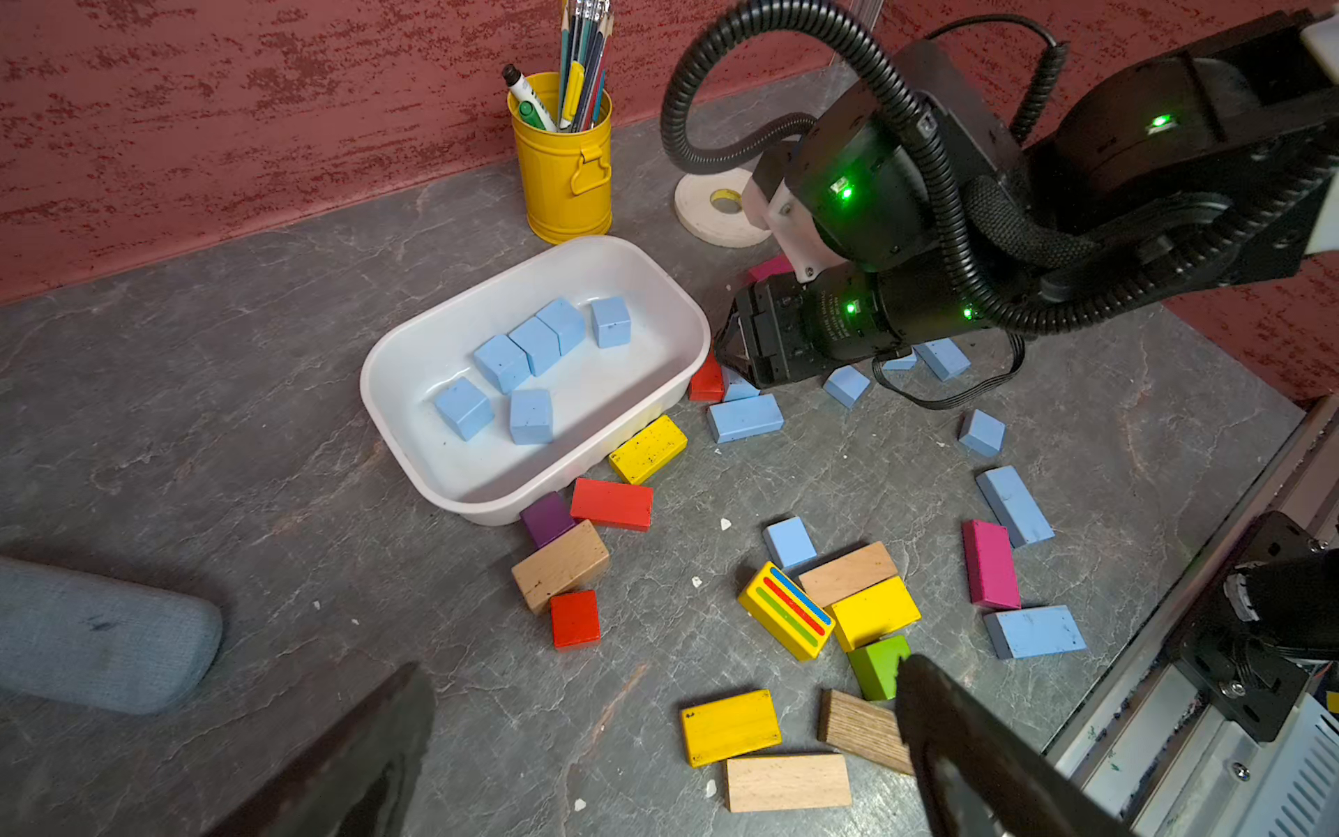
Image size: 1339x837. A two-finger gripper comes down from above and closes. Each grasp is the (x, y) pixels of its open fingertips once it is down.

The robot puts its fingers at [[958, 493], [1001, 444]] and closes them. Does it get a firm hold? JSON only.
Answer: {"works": false, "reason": "slips"}

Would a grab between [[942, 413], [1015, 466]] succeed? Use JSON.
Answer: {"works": false, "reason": "blocked"}

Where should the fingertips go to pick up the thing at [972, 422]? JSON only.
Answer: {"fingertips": [[954, 457], [999, 414]]}

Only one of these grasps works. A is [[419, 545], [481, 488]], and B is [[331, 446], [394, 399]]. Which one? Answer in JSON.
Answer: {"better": "A", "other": "off_balance"}

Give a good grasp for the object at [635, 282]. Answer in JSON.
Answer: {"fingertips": [[398, 520], [460, 472]]}

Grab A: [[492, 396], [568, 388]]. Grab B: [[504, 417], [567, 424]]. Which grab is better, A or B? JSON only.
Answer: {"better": "B", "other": "slips"}

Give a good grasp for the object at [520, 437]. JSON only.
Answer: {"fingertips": [[502, 427], [565, 421]]}

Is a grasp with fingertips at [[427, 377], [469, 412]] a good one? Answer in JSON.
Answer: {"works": false, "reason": "finger_hits_object"}

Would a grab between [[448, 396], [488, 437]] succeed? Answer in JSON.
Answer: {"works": true}

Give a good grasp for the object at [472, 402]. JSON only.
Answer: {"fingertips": [[432, 420], [505, 414]]}

